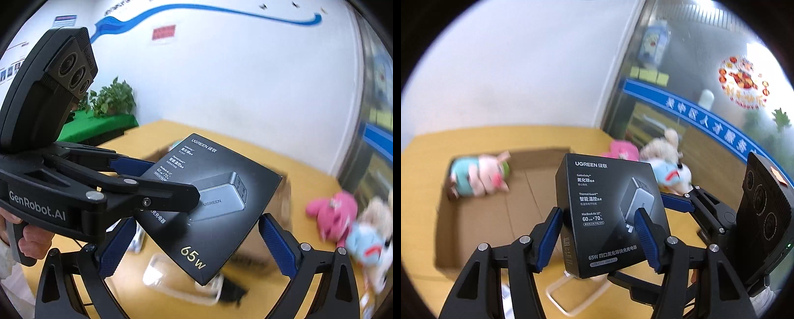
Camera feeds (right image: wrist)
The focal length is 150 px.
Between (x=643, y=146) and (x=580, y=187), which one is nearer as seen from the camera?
(x=580, y=187)

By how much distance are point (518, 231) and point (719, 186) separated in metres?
0.823

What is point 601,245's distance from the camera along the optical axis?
3.72 inches

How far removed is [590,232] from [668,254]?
52mm

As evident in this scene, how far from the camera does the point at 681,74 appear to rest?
2.083 feet

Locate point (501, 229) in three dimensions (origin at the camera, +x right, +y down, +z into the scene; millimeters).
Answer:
(-224, 138, 278)

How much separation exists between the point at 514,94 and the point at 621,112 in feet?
2.425

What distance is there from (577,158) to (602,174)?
0.023m

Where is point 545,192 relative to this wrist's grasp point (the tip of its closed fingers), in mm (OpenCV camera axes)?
(-155, 32, 299)

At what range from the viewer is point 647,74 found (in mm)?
817

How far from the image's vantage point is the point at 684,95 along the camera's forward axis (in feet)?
2.142

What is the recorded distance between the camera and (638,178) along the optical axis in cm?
13.5

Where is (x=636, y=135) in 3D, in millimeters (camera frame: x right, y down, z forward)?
(260, -231, 980)

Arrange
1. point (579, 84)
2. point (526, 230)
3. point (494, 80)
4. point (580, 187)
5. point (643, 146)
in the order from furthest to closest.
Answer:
point (643, 146), point (579, 84), point (494, 80), point (526, 230), point (580, 187)

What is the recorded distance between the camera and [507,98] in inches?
25.64

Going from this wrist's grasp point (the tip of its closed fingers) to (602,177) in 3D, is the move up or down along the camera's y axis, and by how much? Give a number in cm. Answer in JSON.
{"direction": "up", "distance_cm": 2.9}

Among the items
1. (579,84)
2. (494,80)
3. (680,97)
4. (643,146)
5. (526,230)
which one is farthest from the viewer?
(643,146)

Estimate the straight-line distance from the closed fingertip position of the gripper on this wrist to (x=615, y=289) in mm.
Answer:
258

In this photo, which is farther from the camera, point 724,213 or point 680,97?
point 680,97

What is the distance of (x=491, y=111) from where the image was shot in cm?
63.8

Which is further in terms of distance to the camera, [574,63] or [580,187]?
[574,63]

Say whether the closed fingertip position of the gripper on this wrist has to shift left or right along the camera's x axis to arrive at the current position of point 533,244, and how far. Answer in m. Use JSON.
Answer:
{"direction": "left", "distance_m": 0.035}

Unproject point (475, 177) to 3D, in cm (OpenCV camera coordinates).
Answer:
(-31.1, 2.0, 28.9)

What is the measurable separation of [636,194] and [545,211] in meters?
0.318

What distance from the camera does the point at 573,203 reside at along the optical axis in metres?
0.098

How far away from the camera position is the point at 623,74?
35.73 inches

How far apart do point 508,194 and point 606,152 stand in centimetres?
51.3
